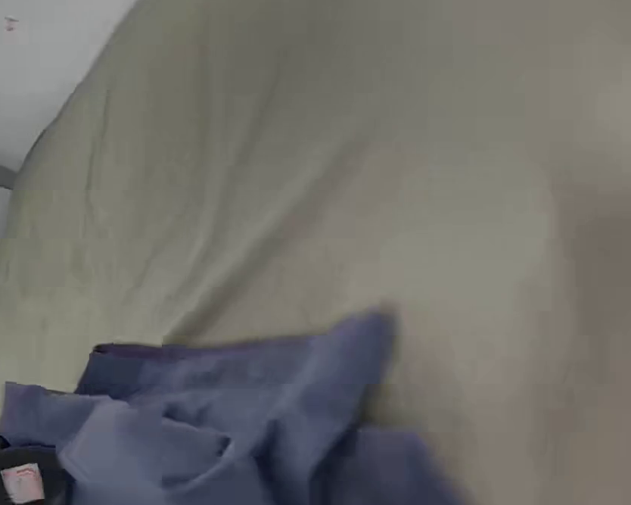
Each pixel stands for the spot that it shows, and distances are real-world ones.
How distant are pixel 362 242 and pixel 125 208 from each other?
0.241 m

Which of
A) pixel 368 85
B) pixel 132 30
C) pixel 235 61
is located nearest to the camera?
pixel 368 85

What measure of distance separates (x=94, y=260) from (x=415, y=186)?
29.5 cm

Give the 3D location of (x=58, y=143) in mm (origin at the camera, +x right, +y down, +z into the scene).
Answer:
(-495, -256, 775)

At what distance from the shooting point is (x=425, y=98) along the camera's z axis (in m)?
0.167

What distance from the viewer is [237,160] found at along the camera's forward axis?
0.238 meters

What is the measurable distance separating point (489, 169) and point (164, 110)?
0.975 ft

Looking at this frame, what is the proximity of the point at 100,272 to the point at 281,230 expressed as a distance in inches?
8.07

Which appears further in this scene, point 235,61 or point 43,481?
point 235,61

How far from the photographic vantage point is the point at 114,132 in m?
0.454

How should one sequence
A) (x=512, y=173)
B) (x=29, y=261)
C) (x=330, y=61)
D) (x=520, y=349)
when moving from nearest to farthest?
(x=520, y=349) → (x=512, y=173) → (x=330, y=61) → (x=29, y=261)

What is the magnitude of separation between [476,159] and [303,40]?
142 mm

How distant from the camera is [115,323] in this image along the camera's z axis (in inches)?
10.46

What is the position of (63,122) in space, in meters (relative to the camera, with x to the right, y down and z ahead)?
(-0.533, -0.333, 0.860)

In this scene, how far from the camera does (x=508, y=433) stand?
10.5 centimetres

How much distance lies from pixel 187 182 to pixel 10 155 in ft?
4.807

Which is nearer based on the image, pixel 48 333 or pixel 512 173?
pixel 512 173

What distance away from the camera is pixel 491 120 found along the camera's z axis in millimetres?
145

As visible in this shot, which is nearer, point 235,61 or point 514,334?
point 514,334

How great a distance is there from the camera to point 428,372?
0.415 ft

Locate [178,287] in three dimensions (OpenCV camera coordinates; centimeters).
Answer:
(-7.4, 1.8, 22.8)

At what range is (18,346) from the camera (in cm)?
44.9

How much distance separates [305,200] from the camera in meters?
0.189
